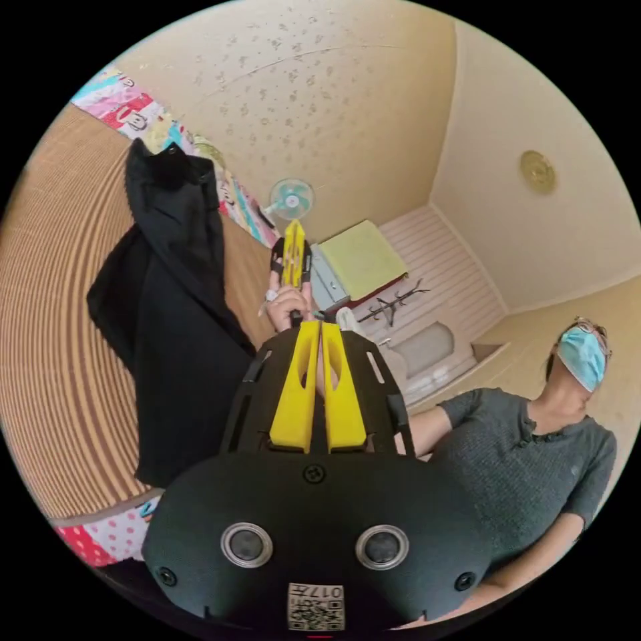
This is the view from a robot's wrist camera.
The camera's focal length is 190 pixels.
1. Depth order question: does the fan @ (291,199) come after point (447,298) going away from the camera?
No
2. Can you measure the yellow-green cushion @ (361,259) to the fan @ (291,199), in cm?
Roughly 137.1 cm
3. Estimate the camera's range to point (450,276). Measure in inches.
Roughly 98.9 in
